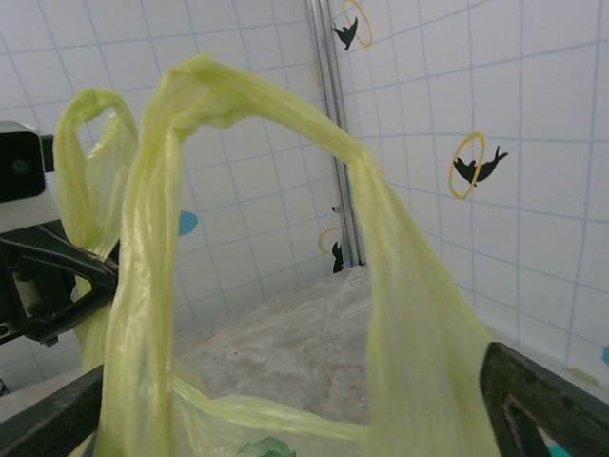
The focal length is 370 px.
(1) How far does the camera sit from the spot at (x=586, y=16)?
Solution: 35.8 cm
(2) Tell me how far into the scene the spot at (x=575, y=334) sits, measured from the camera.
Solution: 45.9 cm
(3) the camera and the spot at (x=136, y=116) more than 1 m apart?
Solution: no
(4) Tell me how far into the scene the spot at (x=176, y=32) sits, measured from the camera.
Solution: 65.6 cm
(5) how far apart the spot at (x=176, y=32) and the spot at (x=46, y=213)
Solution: 54.7 cm
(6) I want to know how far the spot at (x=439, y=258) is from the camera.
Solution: 65.4 cm
